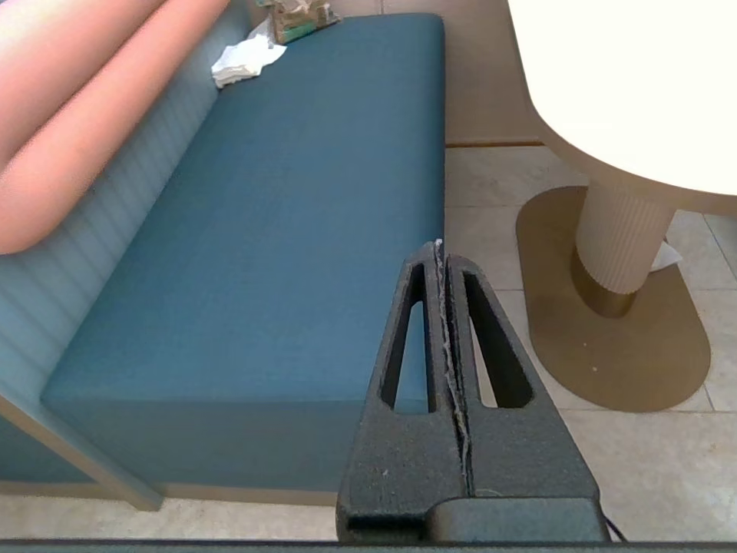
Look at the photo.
For point (706, 486) and point (555, 294), which is farther from the camera? Tell me briefly. Answer: Point (555, 294), it's more distant.
Point (368, 310) is how far from the camera (cm)? Tell me briefly. Answer: The camera is 60.4 centimetres from point (368, 310).
Compute the depth of point (574, 121) in camera coordinates. In cm, please. Tell me briefly. Answer: Somewhere near 38.9 centimetres.
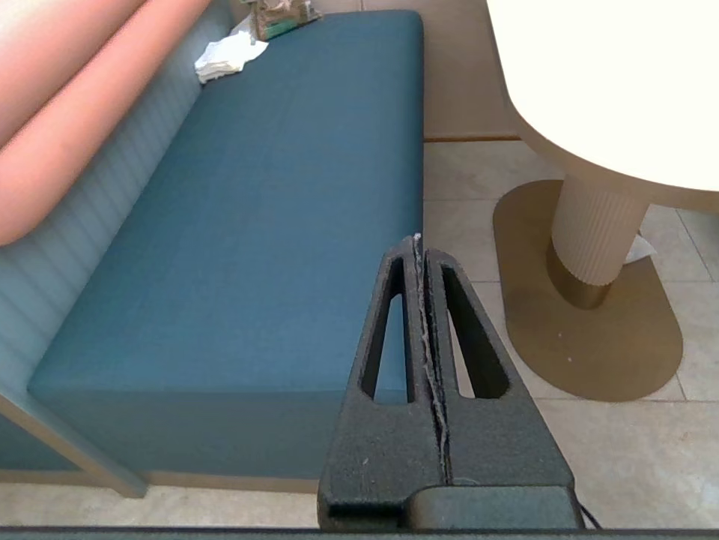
For point (514, 169) and point (258, 253), which is farther from the camera? Tell me briefly. Answer: Point (514, 169), it's more distant.
Point (618, 118) is how far from the camera (cm)? Tell me briefly. Answer: The camera is 38.4 centimetres from point (618, 118).
Compute the depth of point (253, 250) in camera coordinates. In cm, please. Tell me briefly. Answer: Somewhere near 69.0 centimetres.
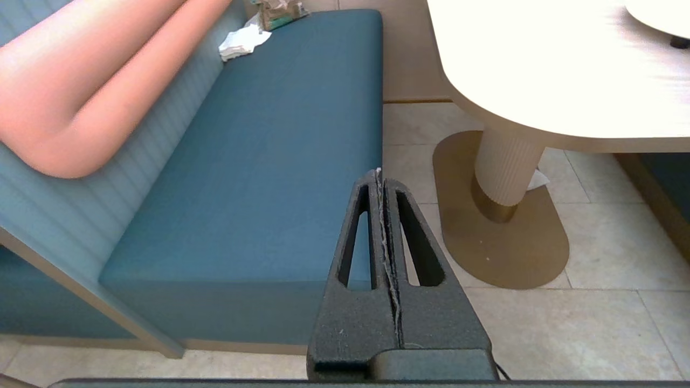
For point (400, 135) and point (112, 140), which is farther from the camera? Tell me briefly. Answer: Point (400, 135), it's more distant.
Point (491, 239) is how far from the camera (cm)? Tell me briefly. Answer: The camera is 112.3 centimetres from point (491, 239).
Compute the depth of point (89, 92) in camera coordinates. In cm, please. Tell me briefly. Answer: Somewhere near 52.7 centimetres.
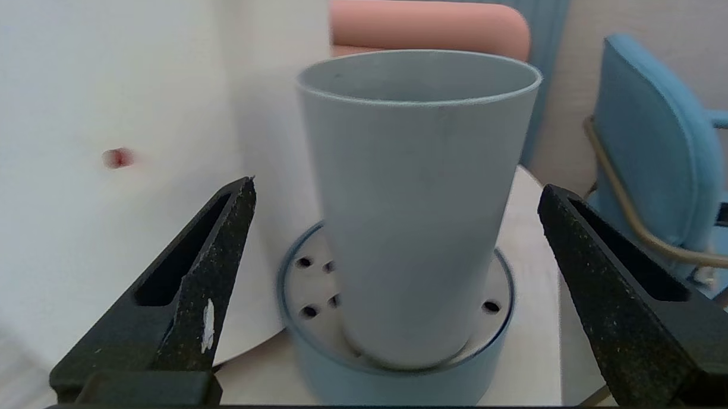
For point (615, 270) and point (305, 276), which is farther from the camera? Tell me briefly. Answer: Point (305, 276), it's more distant.
Point (654, 375) is how far from the camera (cm)? Tell me briefly. Answer: The camera is 7.8 centimetres from point (654, 375).
Compute the depth of point (671, 164) in camera coordinates. In cm, please. Tell me briefly. Answer: Somewhere near 49.5 centimetres.
